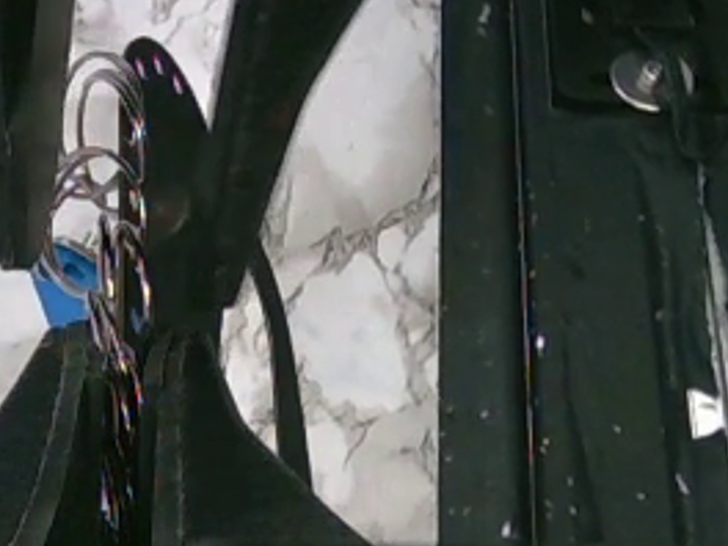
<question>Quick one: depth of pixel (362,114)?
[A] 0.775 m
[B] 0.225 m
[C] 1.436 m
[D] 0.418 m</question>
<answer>D</answer>
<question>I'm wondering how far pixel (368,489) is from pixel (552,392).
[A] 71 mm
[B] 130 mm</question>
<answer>A</answer>
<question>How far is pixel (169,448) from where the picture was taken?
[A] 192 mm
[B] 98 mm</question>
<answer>B</answer>
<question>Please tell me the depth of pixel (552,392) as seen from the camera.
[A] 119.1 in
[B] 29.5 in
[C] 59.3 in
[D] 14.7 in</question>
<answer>D</answer>
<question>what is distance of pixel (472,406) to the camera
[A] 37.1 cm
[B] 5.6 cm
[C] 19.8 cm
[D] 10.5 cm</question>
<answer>A</answer>
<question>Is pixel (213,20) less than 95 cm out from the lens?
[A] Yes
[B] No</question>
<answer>A</answer>
